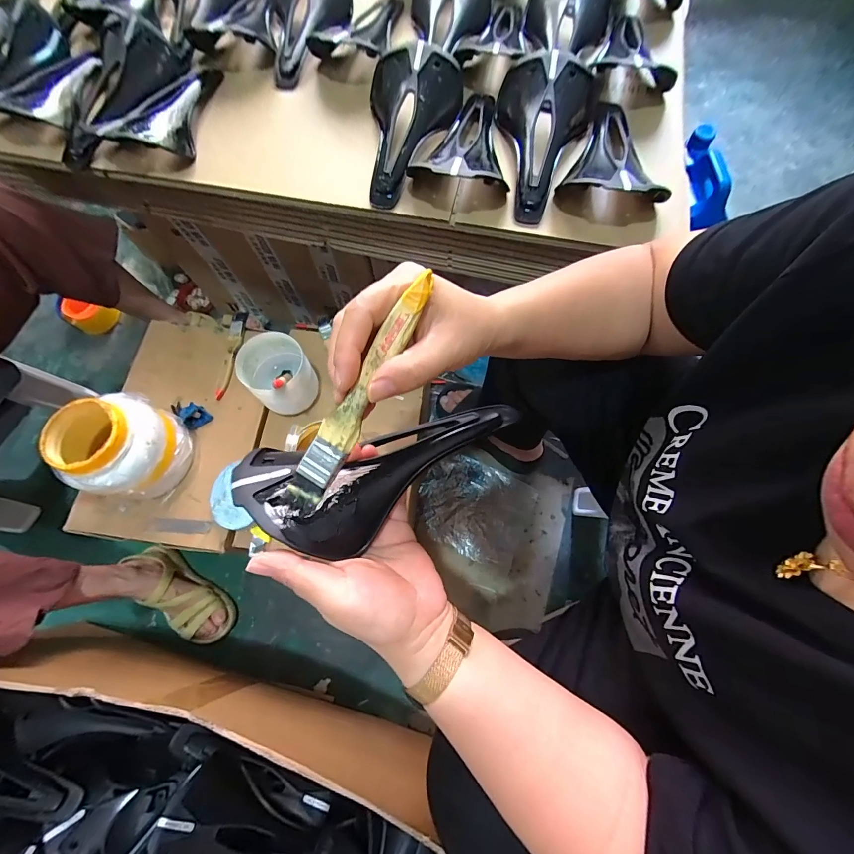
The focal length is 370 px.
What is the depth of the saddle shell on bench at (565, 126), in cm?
50.7
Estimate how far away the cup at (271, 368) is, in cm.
55.7
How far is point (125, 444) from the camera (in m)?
0.46
